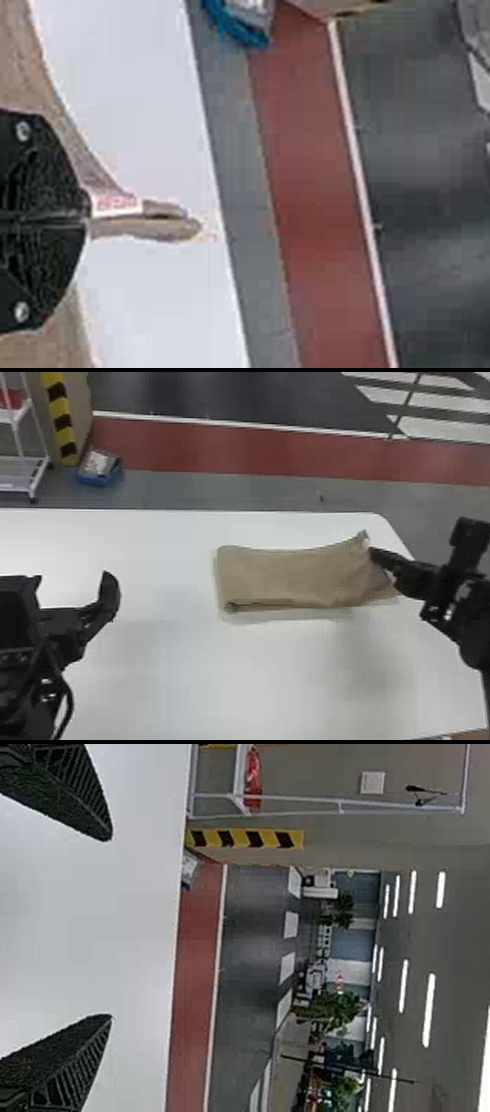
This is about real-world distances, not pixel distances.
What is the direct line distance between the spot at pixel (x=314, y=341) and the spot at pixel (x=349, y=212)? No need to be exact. 0.7 m
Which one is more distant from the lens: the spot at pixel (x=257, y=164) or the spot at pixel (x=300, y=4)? The spot at pixel (x=300, y=4)
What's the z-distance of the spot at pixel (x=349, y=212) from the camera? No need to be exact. 2.9 m
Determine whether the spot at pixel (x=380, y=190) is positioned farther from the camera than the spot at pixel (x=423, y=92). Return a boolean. False
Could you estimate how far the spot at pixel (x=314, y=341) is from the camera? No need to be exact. 2.4 m
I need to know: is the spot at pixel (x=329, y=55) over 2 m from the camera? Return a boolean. True
